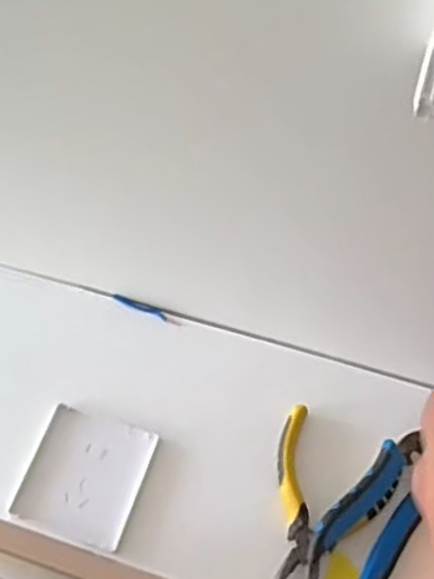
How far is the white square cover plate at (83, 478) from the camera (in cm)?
56.4
